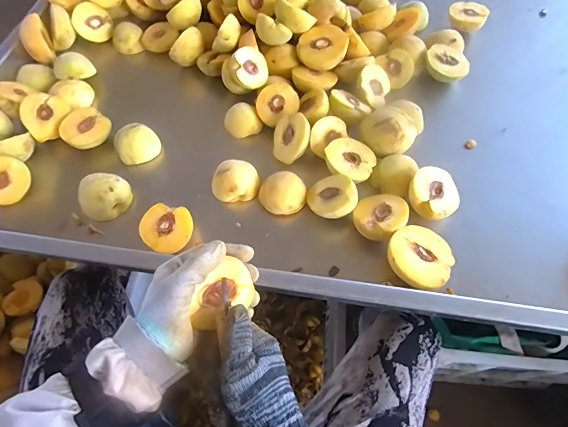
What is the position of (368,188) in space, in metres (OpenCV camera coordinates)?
(0.122, -0.037, 0.528)

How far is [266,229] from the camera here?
50.0 cm

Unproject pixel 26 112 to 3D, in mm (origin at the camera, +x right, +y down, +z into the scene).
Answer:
(-386, -151, 549)

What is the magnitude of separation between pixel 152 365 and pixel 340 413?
219 millimetres

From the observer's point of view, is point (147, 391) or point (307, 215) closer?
point (147, 391)

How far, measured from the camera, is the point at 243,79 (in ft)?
1.882

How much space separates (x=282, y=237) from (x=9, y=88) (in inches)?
19.47

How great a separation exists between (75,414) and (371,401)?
0.920 ft

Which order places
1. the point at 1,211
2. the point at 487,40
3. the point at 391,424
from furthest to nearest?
the point at 487,40, the point at 1,211, the point at 391,424

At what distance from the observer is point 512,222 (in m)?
0.507

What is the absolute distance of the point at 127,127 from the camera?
1.774 feet

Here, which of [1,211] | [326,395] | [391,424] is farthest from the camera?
[1,211]

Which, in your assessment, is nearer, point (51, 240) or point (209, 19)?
point (51, 240)

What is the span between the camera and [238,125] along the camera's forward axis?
1.860 feet

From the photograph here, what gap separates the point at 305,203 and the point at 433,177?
173 mm

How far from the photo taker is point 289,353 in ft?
2.462

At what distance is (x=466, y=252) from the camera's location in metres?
0.485

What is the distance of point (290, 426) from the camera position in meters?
0.289

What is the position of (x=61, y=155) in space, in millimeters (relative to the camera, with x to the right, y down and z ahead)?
(-350, -92, 575)

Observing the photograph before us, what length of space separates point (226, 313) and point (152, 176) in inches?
11.93

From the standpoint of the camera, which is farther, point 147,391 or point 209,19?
point 209,19

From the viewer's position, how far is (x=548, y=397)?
0.693 meters

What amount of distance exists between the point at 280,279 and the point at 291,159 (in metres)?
0.199
